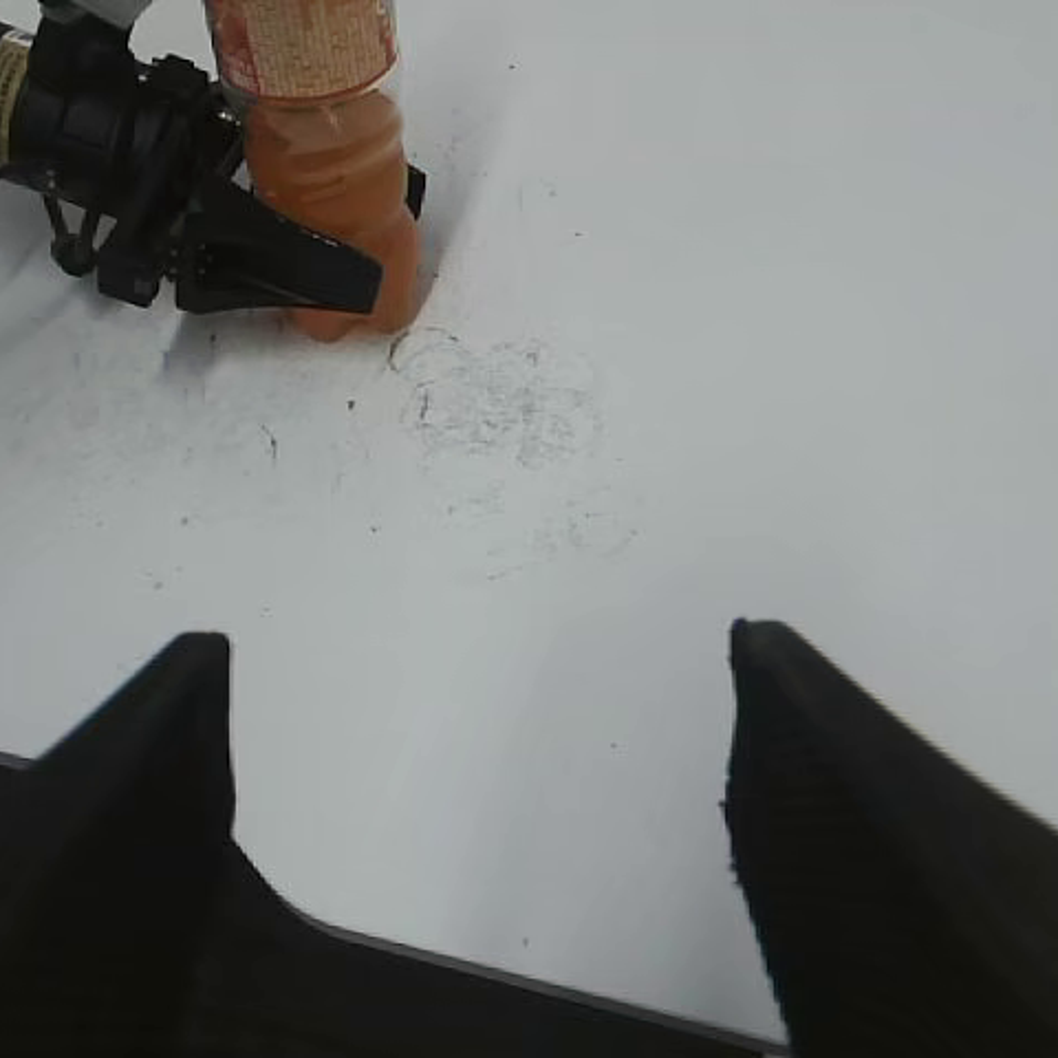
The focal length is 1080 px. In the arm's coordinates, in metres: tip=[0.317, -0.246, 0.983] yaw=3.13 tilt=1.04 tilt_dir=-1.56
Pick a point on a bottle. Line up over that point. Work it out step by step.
Bottle: at (307, 67)
Spot straight below the gripper: (502, 1029)
Gap right in the picture ≈ -0.052 m
Gap up in the picture ≈ 0.239 m
Picture right, in the arm's axes = (cos(yaw), sin(yaw)) = (cos(3.13), sin(3.13)) = (-1.000, 0.012)
Picture up, in the arm's axes = (-sin(yaw), cos(yaw)) = (-0.012, -1.000)
Move = gap right × picture right + gap up × picture up = -0.052 × (-1.000, 0.012) + 0.239 × (-0.012, -1.000) = (0.049, -0.240) m
New position = tip + move = (0.317, -0.246) + (0.049, -0.240) = (0.366, -0.486) m
Distance to move = √(0.049² + (-0.240)²) = 0.245 m
Lined up already (within 0.02 m)? 0.245 ≥ 0.02, so no
